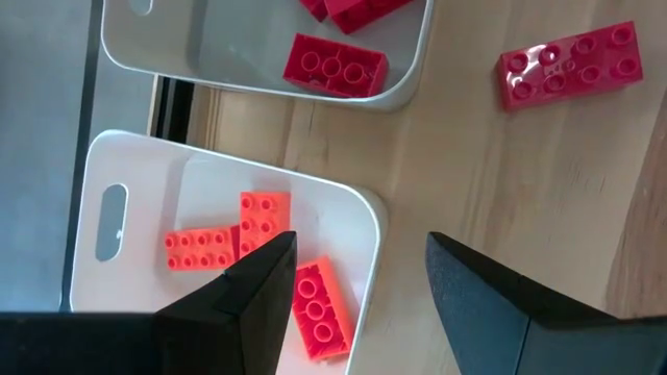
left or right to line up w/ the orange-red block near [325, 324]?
left

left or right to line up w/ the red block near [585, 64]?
right

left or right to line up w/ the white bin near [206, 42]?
left

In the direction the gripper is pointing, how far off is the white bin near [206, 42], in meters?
approx. 0.194 m

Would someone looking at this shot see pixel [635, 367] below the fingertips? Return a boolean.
true

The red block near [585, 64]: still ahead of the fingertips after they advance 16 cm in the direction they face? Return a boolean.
false

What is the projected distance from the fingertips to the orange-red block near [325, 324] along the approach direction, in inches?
approx. 3.4 in

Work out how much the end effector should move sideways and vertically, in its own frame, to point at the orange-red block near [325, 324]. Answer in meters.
left: 0.017 m, down: 0.106 m

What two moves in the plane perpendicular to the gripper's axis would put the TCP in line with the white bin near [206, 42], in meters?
left: 0.113 m, up: 0.075 m

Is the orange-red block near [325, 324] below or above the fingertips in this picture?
below

